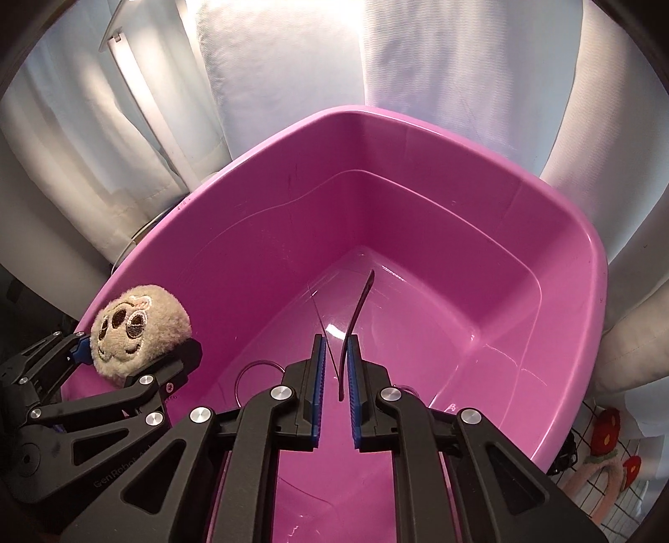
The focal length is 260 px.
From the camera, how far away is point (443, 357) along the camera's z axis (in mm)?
257

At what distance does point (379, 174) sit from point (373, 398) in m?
0.205

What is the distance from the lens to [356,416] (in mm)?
72

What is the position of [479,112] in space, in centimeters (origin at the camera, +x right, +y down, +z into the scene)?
(10.0, -12.0, 12.9)

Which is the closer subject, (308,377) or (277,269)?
(308,377)

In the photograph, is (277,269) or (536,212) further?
(277,269)

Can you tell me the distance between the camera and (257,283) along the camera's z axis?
0.249 meters

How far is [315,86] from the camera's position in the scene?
8.95 inches

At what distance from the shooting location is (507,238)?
6.49 inches

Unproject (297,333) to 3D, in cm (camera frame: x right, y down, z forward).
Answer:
(-4.5, 5.7, 29.1)

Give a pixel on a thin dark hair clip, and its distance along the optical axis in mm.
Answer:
[359,307], 298 mm

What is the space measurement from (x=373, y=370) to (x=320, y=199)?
7.47 inches

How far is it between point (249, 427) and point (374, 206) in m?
0.245

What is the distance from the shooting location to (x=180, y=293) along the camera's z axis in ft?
0.603

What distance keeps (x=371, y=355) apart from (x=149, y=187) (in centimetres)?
49.3

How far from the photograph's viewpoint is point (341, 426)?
23.8 cm

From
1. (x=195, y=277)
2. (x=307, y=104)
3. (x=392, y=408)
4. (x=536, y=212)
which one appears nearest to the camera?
(x=392, y=408)

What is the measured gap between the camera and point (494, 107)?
115mm
